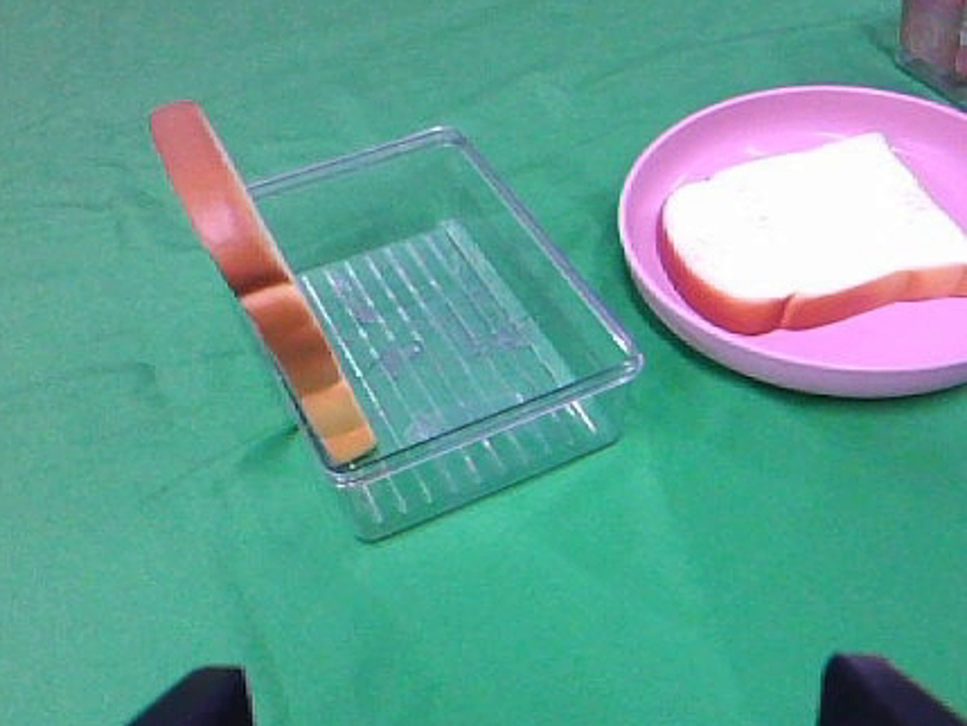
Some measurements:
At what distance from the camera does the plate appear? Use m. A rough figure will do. 0.50 m.
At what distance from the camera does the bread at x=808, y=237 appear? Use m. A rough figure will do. 0.52 m.
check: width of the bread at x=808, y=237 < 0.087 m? No.
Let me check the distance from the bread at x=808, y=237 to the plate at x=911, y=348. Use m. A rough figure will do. 0.07 m.
